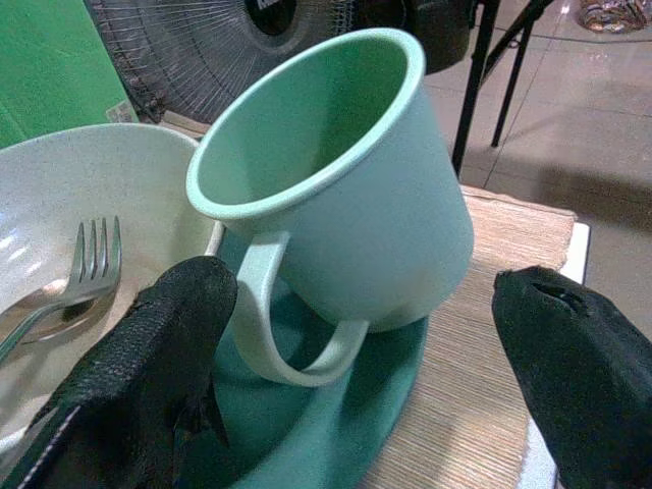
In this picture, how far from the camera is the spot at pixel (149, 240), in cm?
Looks like 20.0 cm.
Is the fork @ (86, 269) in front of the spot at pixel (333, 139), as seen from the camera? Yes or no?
no
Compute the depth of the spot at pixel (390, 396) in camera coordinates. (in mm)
It's roughly 133 mm from the lens.
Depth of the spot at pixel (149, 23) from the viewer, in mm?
The depth is 442 mm.
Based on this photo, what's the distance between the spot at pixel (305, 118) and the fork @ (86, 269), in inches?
I'd say 5.1 in.
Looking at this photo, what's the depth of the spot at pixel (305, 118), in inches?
I'd say 6.2 in.
